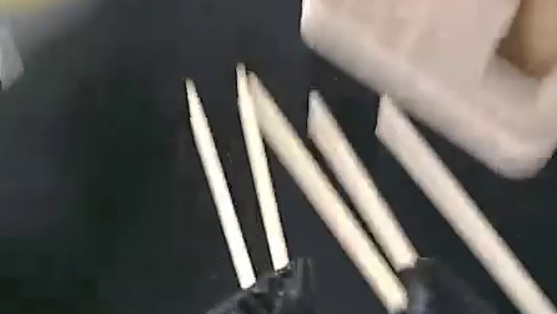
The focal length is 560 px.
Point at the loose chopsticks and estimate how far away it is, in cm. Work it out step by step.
Pixel: (330, 194)
Edges: (250, 92), (401, 308)
Size in pixels = sqrt((401 - 250)^2 + (308 - 92)^2) = 264 px
True size: about 11.5 cm
Depth = focal length * true size / size in pixels = 560 * 11.5 / 264 = 24.4 cm
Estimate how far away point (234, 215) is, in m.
0.243
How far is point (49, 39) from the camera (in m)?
0.249
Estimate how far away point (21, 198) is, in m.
0.239
